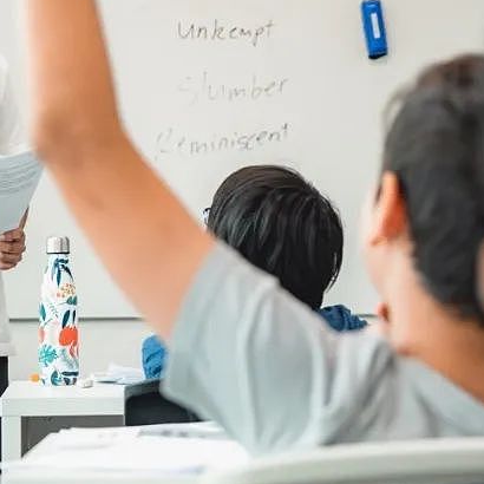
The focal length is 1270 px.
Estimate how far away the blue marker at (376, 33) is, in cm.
423.8
